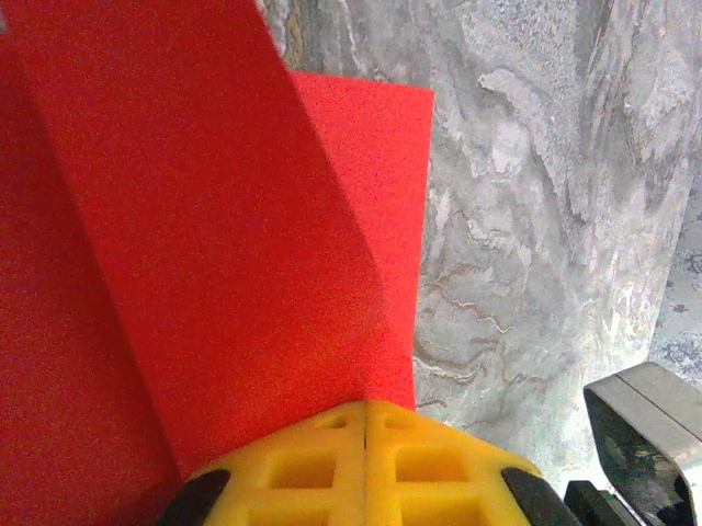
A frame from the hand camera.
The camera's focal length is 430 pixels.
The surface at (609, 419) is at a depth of 0.138 m.
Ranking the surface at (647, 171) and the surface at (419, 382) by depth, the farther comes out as the surface at (647, 171).
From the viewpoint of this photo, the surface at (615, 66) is 0.181 m away.
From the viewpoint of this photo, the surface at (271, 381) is 0.069 m away.
